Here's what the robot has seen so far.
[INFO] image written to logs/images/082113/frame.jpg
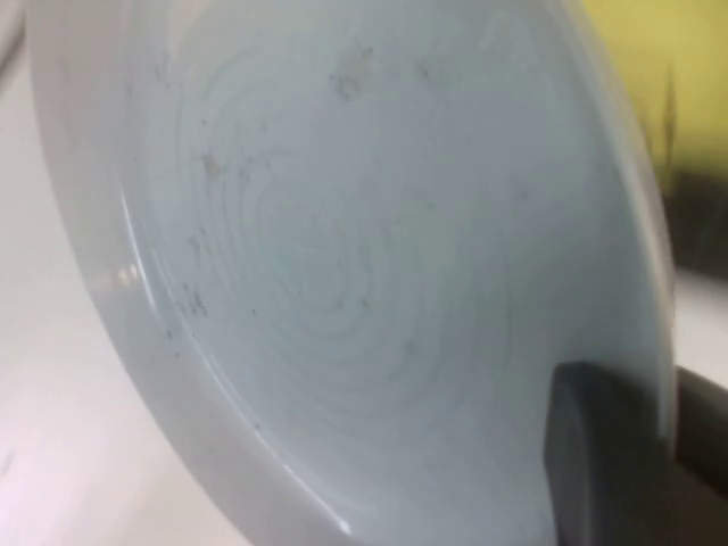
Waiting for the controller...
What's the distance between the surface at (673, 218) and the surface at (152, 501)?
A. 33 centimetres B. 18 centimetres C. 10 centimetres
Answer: A
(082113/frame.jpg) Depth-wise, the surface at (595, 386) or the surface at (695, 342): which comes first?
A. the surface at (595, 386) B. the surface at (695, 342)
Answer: A
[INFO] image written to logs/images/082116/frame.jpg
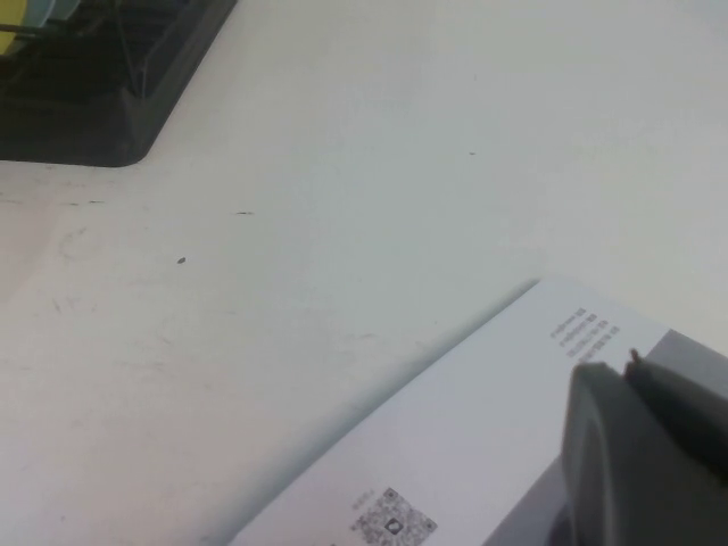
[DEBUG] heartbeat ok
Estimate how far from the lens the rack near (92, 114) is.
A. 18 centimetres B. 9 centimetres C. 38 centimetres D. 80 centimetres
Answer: C
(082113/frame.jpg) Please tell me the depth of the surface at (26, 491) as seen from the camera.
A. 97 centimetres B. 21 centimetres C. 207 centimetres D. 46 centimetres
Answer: D
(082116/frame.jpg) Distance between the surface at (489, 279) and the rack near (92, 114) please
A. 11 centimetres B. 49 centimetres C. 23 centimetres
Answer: C
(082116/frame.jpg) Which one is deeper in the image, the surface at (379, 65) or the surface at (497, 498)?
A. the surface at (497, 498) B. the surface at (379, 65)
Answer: B
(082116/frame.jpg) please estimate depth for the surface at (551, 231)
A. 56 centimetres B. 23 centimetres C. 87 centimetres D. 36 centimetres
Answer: D
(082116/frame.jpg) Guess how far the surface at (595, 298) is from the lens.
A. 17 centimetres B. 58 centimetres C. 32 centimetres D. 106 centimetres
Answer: C
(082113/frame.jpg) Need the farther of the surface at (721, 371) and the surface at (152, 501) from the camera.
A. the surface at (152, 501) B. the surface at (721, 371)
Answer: A
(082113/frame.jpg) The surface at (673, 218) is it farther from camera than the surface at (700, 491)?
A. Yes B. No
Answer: A
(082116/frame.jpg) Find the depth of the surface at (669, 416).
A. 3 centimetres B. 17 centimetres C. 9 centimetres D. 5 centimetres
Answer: C
